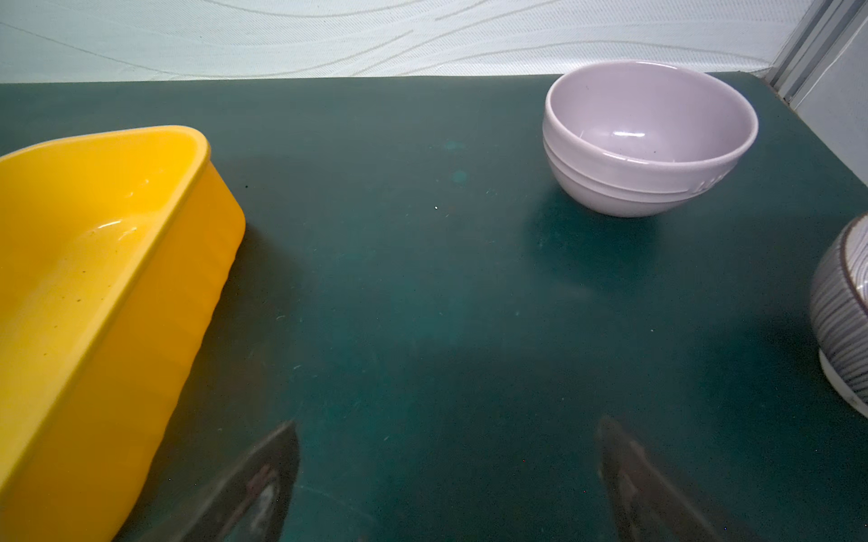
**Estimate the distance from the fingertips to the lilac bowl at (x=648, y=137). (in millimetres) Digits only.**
261

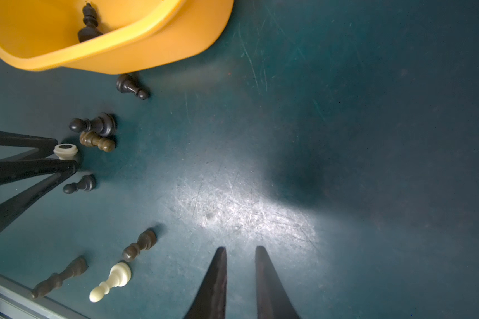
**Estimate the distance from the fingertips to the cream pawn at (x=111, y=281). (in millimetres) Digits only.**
165

